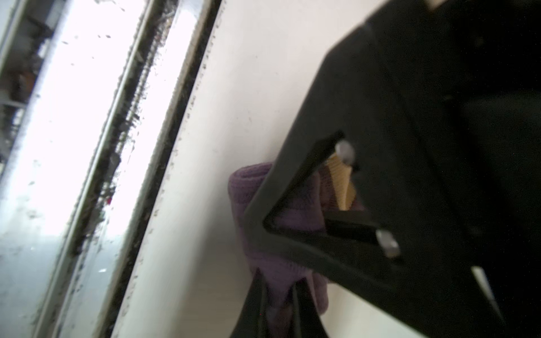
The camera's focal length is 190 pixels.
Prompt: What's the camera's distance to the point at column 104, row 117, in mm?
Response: The depth is 73 millimeters.

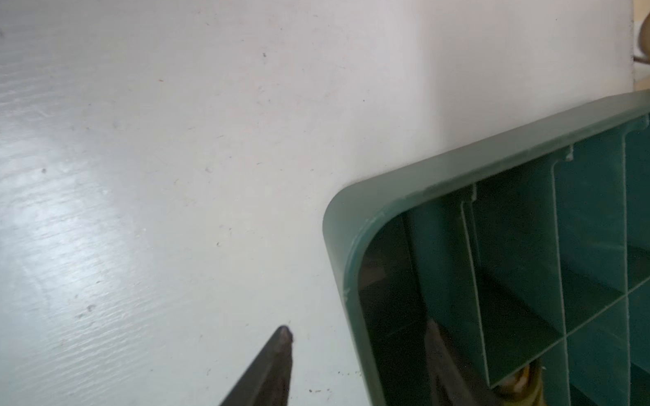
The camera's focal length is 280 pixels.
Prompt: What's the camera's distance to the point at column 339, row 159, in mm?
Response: The depth is 174 millimeters.

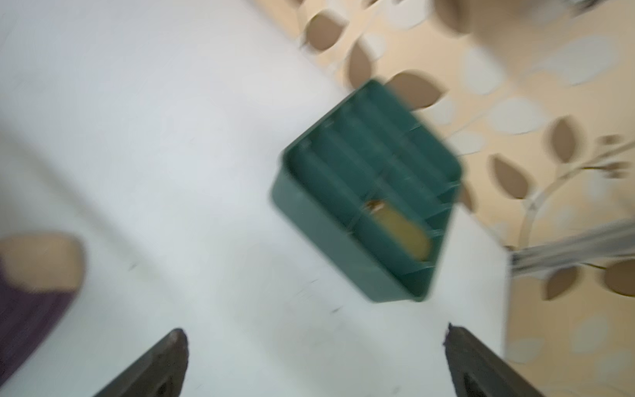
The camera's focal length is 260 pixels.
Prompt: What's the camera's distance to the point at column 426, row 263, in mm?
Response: The depth is 339 millimeters.

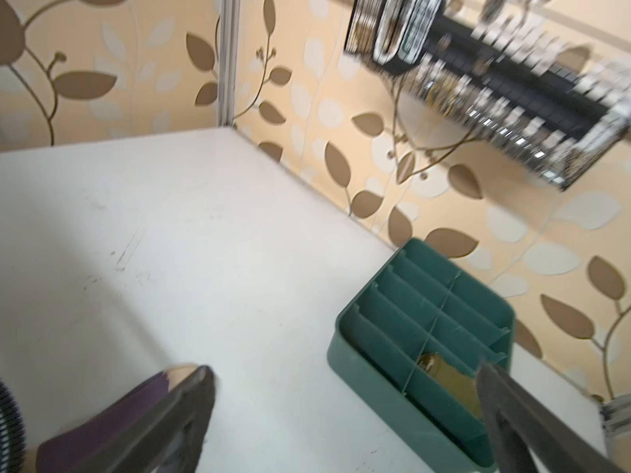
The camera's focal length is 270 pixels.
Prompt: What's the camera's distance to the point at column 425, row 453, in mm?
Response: The depth is 325 millimeters.

